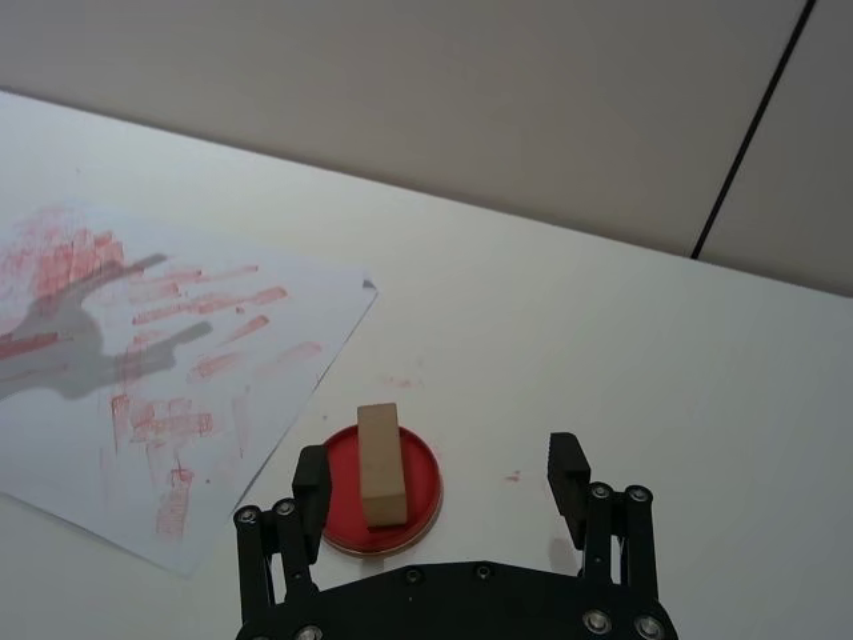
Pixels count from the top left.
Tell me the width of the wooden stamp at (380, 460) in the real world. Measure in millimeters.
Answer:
18
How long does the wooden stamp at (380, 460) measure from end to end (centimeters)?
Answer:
5.4
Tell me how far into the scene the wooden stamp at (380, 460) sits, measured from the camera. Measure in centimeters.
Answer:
22.5
